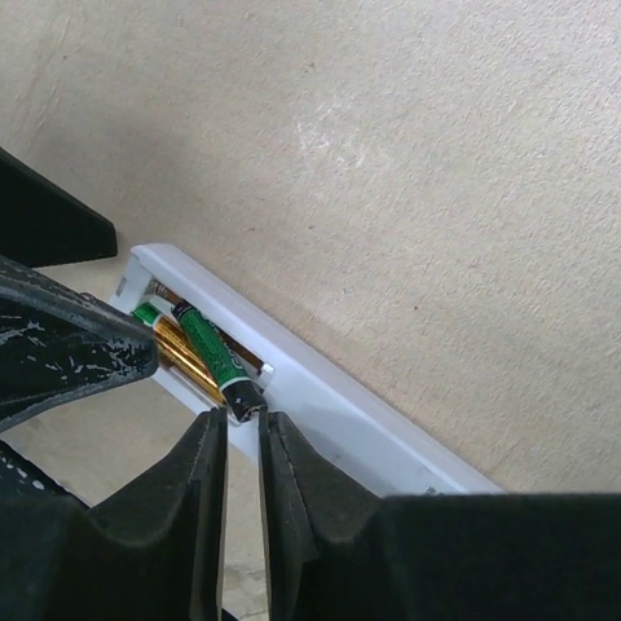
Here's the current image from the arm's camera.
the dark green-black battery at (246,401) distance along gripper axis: 0.01 metres
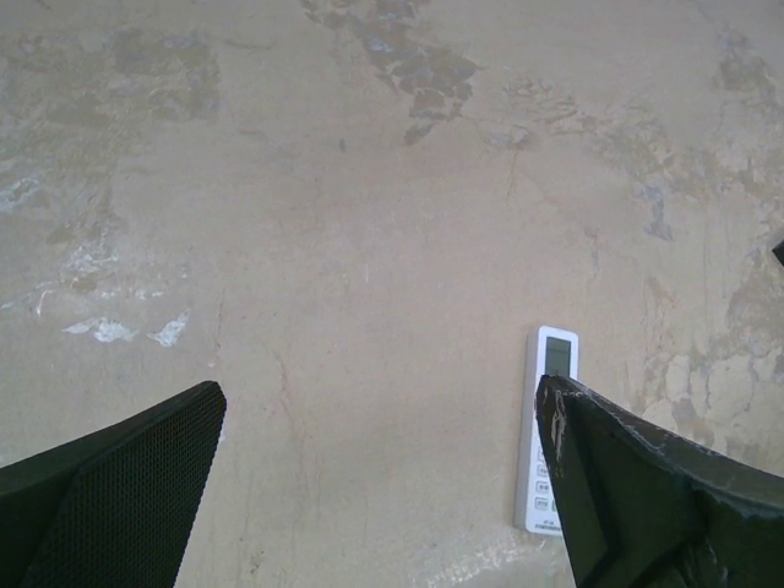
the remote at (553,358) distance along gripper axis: 0.15 metres
